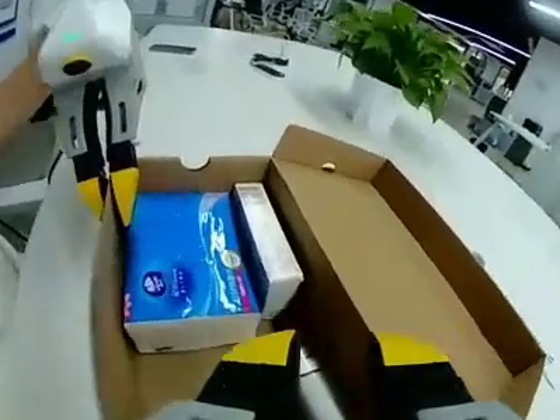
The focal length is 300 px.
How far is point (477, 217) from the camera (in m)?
0.561
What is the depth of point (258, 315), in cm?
19.7
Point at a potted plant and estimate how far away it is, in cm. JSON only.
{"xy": [399, 56], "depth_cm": 59.7}
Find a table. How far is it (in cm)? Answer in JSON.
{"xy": [204, 100], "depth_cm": 56.0}
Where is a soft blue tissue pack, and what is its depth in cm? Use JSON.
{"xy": [185, 267], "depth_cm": 19.3}
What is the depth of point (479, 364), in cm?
20.4
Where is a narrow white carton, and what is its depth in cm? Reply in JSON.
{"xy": [270, 266], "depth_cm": 21.6}
